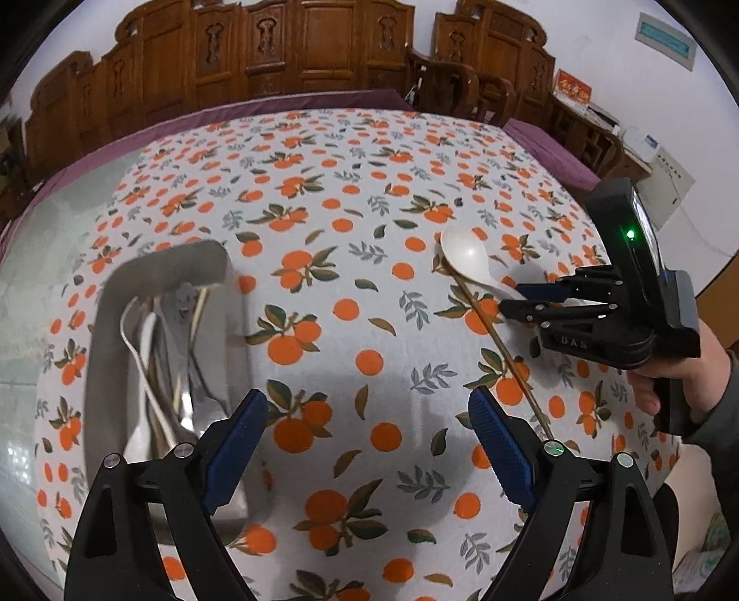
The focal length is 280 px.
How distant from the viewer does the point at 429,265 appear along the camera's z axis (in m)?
0.270

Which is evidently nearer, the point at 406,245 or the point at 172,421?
the point at 172,421

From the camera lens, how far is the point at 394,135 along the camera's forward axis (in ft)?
1.408

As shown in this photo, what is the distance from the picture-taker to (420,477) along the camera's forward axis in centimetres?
17.1

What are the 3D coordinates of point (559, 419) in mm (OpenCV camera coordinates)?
(170, 93, 199)

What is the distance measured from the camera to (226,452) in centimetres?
7.5

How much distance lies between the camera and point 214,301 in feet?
0.724

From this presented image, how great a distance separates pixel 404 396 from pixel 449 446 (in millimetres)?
51

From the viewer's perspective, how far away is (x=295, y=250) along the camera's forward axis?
0.263 meters

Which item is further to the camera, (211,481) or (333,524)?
(333,524)

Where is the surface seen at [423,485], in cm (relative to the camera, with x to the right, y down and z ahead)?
(3.8, 11.8, 16.8)

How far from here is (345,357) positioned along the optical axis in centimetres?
21.3

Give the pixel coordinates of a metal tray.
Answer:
[106, 333]

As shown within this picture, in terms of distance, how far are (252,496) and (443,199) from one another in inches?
14.50

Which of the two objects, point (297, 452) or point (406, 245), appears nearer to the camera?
point (297, 452)

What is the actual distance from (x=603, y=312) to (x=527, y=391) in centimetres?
9.5

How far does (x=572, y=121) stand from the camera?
0.871 meters

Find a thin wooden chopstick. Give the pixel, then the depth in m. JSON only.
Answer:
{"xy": [504, 352], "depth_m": 0.227}

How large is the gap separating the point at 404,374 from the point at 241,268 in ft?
0.571
